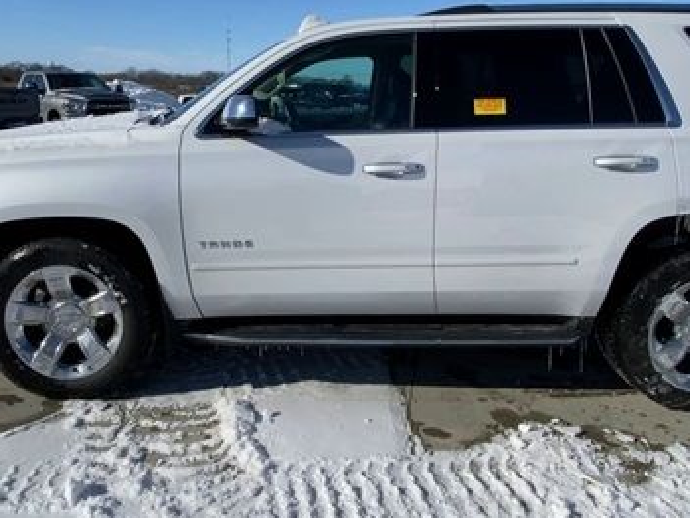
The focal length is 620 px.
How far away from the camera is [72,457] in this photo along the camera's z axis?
2981 mm

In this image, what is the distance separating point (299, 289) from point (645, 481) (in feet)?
5.88

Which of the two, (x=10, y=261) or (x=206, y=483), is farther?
(x=10, y=261)

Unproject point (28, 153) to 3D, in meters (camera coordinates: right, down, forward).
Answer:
(-1.55, -0.53, 3.24)

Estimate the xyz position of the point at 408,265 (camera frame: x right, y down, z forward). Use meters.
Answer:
(0.32, 0.03, 3.09)

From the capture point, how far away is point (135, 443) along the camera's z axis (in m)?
3.07

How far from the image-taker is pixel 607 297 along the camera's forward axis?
10.3 ft

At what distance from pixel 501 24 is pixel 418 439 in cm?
210

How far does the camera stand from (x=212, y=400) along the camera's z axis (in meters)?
3.42

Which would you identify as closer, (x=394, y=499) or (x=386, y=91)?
(x=394, y=499)

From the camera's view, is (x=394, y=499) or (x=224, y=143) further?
(x=224, y=143)

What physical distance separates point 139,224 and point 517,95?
196 centimetres

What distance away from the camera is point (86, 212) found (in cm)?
317

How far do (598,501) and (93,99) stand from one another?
18.7 metres

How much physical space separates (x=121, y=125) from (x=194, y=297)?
3.54ft

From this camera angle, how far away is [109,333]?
3416 mm

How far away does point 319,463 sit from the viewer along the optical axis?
2.86 meters

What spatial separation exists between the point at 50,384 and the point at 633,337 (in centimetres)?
298

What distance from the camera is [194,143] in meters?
3.12

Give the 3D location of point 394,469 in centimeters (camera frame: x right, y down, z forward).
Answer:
(23, 91, 280)

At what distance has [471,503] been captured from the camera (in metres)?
2.55
